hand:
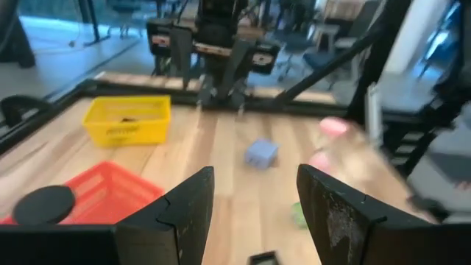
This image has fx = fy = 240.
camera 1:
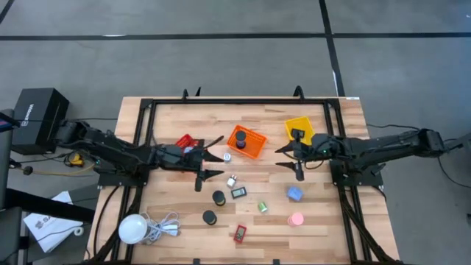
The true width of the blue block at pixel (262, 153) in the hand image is 6 cm.
